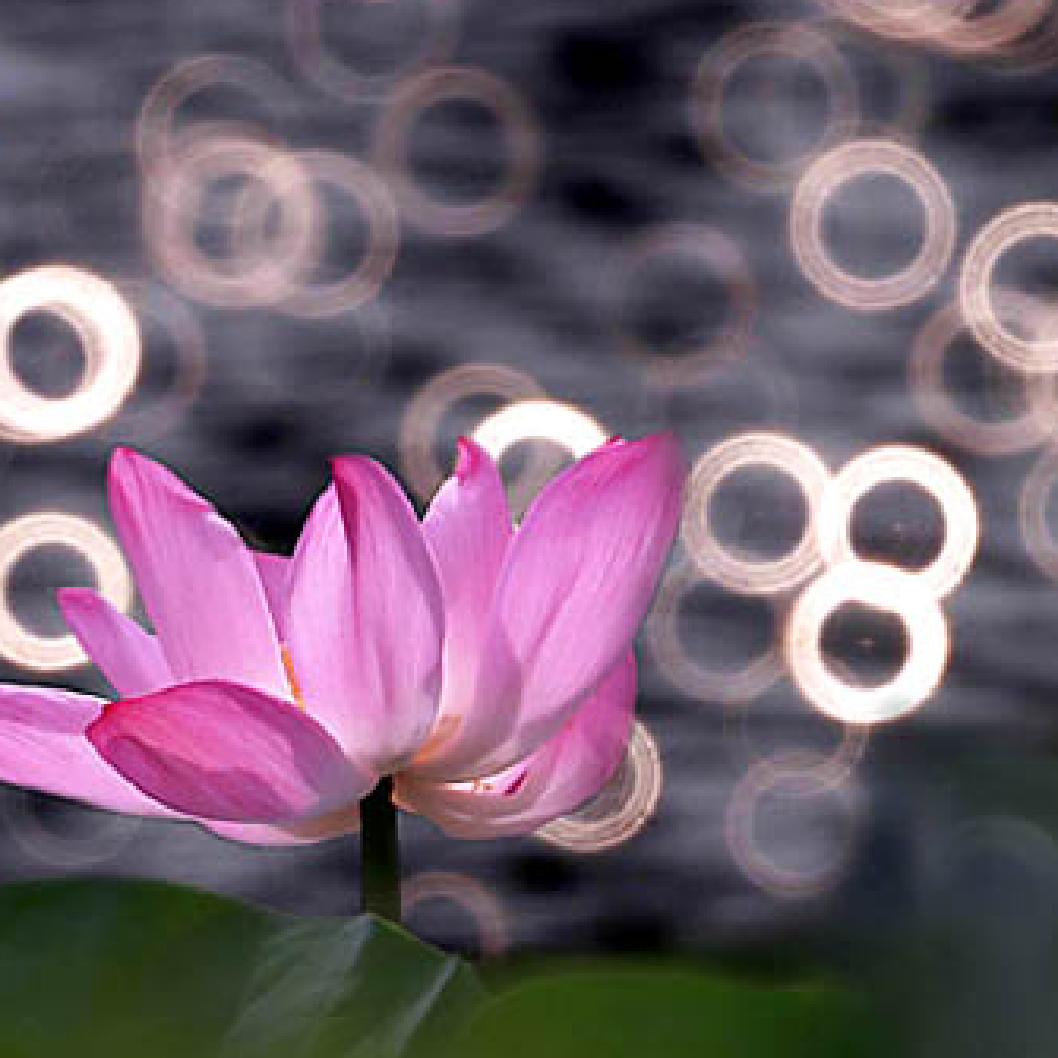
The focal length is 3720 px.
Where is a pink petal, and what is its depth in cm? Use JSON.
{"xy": [570, 595], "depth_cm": 99.7}
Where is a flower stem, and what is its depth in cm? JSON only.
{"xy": [380, 854], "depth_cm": 99.9}
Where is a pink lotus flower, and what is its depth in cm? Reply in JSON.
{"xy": [345, 658], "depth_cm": 105.9}
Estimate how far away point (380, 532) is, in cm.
104.9
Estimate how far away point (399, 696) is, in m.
1.06
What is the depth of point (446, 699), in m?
1.05
